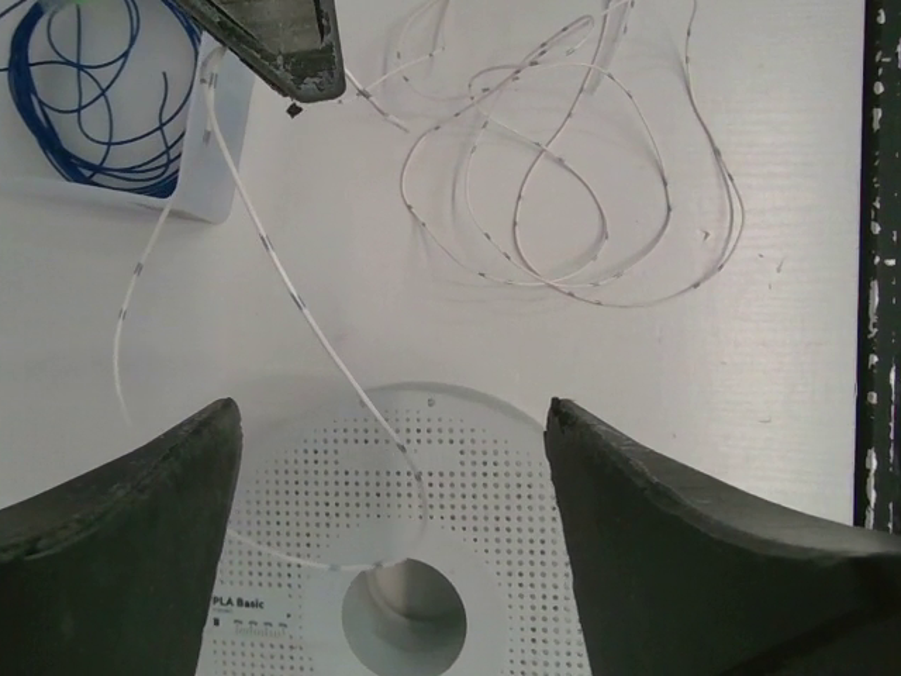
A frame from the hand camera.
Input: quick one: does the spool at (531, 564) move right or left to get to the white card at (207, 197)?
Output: Left.
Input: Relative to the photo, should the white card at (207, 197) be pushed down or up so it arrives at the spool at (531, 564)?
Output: Down.
